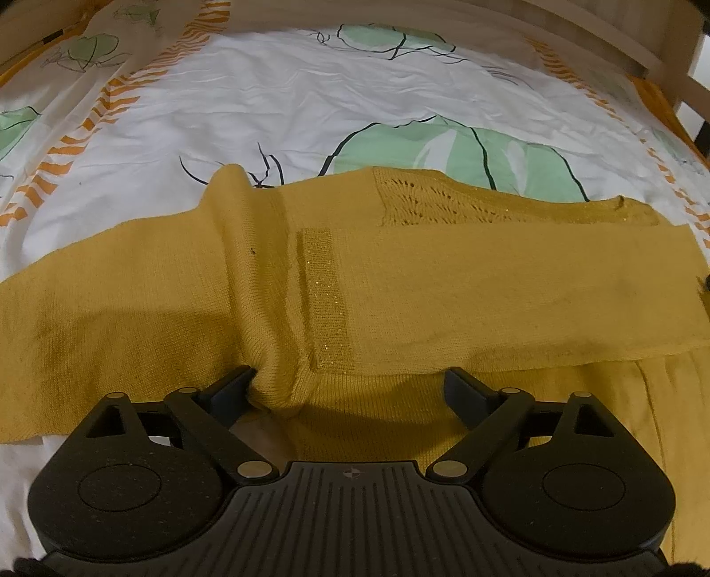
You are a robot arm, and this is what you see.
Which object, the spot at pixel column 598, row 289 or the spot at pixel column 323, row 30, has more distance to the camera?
the spot at pixel column 323, row 30
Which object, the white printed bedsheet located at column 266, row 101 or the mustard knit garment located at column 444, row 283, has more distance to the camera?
the white printed bedsheet
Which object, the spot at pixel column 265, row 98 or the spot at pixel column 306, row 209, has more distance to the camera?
the spot at pixel column 265, row 98
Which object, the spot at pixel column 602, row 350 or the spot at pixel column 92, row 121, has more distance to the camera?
the spot at pixel column 92, row 121
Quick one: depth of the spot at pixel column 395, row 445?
about 12.0 centimeters
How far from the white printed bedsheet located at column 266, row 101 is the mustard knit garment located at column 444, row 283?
about 26.1 centimeters
